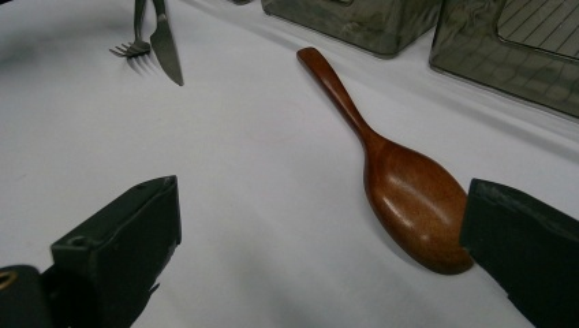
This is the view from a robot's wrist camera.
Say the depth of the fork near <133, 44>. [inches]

11.0 inches

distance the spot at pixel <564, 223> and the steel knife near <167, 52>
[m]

0.285 meters

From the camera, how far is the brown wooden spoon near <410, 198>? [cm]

12.8 centimeters

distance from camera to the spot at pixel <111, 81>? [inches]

9.8 inches

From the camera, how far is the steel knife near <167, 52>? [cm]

26.4 centimeters

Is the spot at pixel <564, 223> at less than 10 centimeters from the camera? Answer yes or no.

Yes

